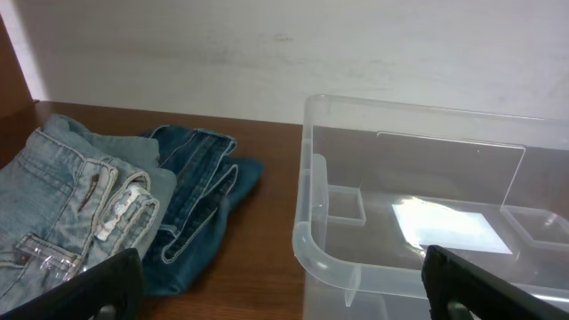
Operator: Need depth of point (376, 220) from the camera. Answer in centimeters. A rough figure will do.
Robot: That's 37 centimeters.
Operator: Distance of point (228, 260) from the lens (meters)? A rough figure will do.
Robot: Roughly 0.30 meters from the viewpoint.
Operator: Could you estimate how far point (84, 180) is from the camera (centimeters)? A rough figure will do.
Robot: Around 23 centimeters.
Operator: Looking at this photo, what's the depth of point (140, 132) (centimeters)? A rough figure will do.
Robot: That's 54 centimeters.
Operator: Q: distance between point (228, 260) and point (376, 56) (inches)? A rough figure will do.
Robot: It's about 18 inches.
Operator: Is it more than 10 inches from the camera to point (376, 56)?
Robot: yes
